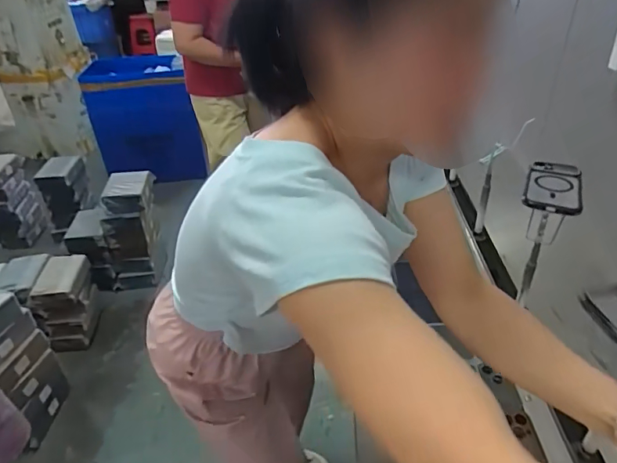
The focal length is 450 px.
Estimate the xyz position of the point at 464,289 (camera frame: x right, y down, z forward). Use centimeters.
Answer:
(20.1, 7.4, 57.1)

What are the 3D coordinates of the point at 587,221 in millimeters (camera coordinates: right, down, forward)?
(575, -21, 897)

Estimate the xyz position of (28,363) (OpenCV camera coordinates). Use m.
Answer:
(-0.921, 0.432, 1.539)

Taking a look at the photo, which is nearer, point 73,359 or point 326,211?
point 326,211

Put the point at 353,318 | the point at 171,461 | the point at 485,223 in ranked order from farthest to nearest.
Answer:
the point at 171,461
the point at 485,223
the point at 353,318

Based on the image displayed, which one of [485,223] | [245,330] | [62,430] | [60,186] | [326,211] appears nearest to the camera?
[326,211]

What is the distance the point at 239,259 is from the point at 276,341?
29.5 centimetres

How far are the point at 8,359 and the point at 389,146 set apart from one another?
5.053ft

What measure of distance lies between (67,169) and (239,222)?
2.36 meters

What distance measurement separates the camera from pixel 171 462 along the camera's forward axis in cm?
151.4

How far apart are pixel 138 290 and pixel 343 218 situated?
81.50 inches

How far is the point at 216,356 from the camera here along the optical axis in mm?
688

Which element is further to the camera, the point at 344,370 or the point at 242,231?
the point at 242,231

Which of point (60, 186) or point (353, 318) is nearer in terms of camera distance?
point (353, 318)

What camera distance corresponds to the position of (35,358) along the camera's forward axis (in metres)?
1.56

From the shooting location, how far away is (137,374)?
1783 mm

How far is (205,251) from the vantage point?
467mm

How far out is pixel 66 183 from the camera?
2402 millimetres

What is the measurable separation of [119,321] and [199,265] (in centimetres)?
167.5

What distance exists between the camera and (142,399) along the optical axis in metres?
1.70

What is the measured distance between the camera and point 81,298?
185.7cm

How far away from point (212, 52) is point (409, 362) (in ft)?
5.55

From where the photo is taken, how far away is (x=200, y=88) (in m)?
2.04
